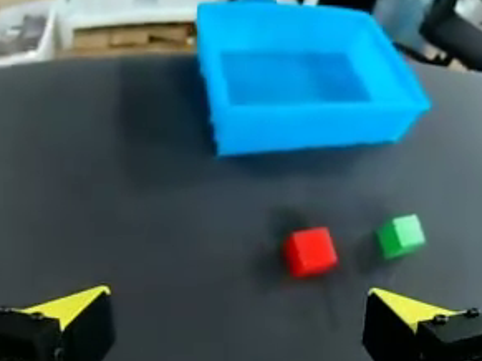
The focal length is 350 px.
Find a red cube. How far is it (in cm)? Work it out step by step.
Pixel: (310, 252)
Opposite edges: (304, 231), (315, 273)
Span in the image = √((315 - 304)² + (273 - 231)²) = 43 px
True span ≈ 3.5 cm
Depth = focal length × true span / span in the image = 350 × 3.5 / 43 = 28.5 cm
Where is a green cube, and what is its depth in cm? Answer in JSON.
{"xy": [401, 235], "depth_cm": 28.9}
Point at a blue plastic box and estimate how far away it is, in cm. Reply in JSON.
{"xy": [298, 75], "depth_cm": 42.0}
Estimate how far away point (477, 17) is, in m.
1.73
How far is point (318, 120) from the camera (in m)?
0.32
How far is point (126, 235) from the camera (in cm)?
27.9
